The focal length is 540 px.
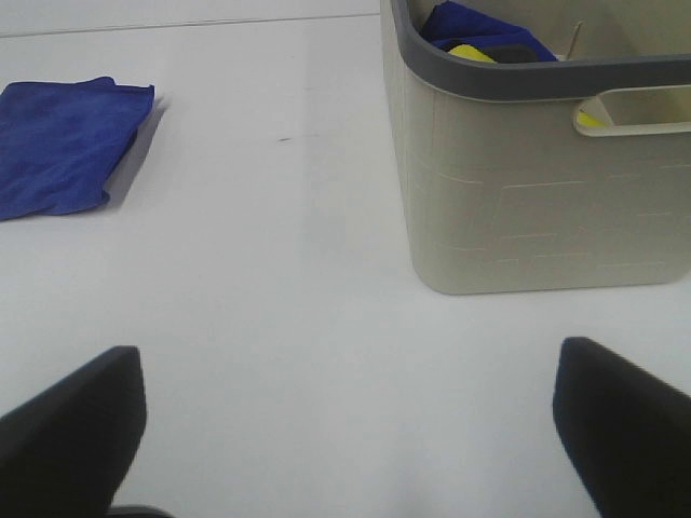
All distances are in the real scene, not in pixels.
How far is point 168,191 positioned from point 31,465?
461 millimetres

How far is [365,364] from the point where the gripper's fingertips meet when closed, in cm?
28.0

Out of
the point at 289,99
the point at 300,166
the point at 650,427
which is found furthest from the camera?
the point at 289,99

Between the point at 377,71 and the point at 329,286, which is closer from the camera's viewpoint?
the point at 329,286

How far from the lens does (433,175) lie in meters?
0.331

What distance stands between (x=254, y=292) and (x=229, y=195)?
0.386ft

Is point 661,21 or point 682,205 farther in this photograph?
point 661,21

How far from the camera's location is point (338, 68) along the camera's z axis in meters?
0.641

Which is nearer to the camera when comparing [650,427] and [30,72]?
[650,427]

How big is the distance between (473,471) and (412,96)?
0.233 metres

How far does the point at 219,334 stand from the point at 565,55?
0.508 meters

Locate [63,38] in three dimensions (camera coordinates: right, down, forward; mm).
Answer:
(-367, -263, 709)

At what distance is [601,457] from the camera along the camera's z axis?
0.103 meters

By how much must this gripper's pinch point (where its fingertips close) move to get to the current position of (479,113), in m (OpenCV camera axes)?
(0.068, -0.095, 0.153)

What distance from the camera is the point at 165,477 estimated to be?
34.9cm

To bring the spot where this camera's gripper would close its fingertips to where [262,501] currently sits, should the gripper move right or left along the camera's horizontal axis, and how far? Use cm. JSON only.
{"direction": "left", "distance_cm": 5.1}

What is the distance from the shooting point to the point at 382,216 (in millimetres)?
486

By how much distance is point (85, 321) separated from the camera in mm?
427

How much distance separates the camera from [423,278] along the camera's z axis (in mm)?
429

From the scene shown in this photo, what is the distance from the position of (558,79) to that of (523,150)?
4.8 centimetres

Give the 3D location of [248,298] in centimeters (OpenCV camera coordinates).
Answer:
(-7.8, 4.7, 43.5)

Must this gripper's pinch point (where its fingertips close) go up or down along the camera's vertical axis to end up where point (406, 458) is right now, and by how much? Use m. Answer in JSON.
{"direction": "down", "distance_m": 0.109}

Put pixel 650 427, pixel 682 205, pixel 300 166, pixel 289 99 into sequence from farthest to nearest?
pixel 289 99, pixel 300 166, pixel 682 205, pixel 650 427

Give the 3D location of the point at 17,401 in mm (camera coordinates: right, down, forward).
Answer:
(-232, 114, 386)

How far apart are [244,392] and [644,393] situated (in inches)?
12.84

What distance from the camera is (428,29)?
1.915 feet

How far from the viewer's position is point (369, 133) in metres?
0.562
